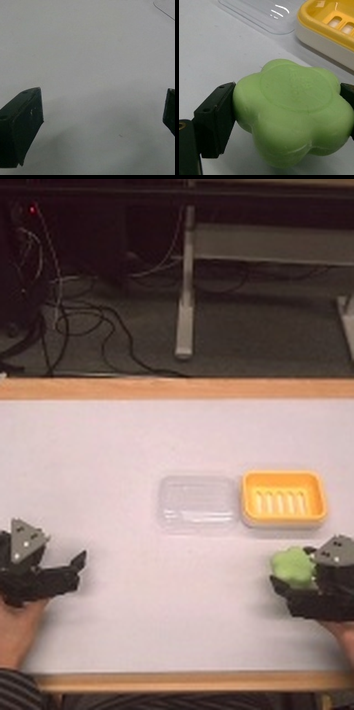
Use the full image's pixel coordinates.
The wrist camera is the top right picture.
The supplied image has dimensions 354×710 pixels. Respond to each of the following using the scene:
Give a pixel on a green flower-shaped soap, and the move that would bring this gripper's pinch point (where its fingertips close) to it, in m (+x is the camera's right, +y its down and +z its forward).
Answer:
(294, 109), offset (-0.001, 0.002, -0.040)

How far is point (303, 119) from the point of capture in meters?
0.07

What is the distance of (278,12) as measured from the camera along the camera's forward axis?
0.21m

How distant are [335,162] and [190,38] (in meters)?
0.20

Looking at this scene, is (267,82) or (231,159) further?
(231,159)

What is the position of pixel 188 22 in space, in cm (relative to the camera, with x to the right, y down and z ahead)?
(-9.9, -8.3, 20.4)

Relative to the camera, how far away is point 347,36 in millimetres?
135

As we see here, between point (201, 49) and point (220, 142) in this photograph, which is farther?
point (201, 49)

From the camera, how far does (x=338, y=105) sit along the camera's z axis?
2.93 inches

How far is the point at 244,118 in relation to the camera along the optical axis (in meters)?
0.08

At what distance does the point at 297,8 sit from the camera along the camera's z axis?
0.710ft

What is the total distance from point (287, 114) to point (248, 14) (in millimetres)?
181

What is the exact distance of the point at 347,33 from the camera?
0.18m

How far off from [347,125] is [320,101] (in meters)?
0.02

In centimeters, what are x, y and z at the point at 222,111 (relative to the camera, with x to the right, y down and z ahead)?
(-2.0, 1.1, 7.4)

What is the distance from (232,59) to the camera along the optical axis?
17.1 centimetres

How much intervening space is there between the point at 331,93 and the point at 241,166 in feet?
0.28

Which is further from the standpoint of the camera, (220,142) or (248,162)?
(248,162)
